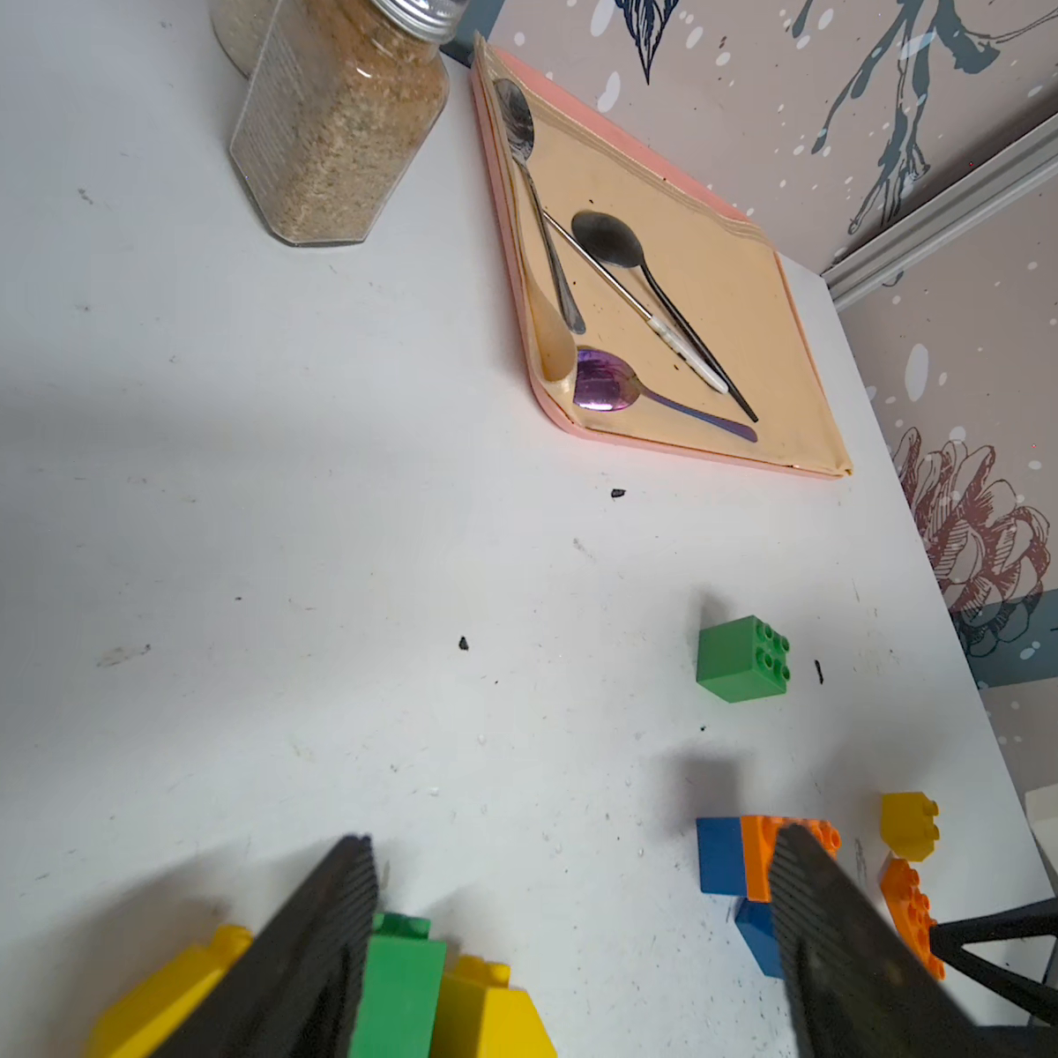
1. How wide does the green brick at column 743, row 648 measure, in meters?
I'd say 0.049 meters.
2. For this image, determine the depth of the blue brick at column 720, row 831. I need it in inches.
It's 11.6 inches away.
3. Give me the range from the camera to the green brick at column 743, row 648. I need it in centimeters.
The green brick at column 743, row 648 sits about 32.9 centimeters away.
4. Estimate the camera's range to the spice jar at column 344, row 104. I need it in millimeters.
Depth: 207 millimeters.
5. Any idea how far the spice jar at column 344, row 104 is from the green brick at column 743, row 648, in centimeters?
That's roughly 29.4 centimeters.
